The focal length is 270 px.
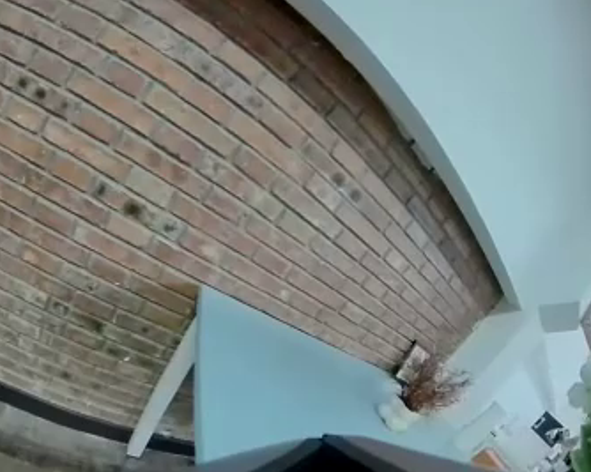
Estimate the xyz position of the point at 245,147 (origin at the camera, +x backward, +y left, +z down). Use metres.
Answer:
(-0.649, 0.120, -0.212)

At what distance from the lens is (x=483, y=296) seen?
3.626 ft

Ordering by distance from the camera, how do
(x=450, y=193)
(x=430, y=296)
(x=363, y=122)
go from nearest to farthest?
(x=363, y=122) < (x=450, y=193) < (x=430, y=296)

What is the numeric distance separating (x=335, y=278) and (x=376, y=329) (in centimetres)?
31.2

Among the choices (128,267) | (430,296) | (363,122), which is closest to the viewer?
(128,267)

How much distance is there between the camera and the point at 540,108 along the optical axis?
2.285ft

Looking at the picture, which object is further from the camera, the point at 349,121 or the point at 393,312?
the point at 393,312

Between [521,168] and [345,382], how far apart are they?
0.921 metres

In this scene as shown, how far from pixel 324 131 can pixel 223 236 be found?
36.8cm

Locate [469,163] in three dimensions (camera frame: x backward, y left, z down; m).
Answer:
(-0.682, -0.480, -0.227)

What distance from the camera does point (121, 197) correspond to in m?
0.592

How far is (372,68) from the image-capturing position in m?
0.577

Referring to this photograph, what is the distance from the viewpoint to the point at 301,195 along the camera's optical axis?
0.721 metres

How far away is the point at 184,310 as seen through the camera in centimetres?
70.7

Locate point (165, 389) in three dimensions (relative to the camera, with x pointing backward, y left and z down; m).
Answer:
(-0.695, 0.416, 0.451)

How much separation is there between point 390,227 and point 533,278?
0.854m

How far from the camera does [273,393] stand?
458 mm

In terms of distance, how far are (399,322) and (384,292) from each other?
0.183 metres

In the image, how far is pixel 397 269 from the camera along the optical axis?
0.889m

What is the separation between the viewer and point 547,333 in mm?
1131

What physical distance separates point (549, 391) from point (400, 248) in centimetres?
321.0

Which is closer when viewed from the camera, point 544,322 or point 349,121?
point 349,121

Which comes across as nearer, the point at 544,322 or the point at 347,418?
the point at 347,418
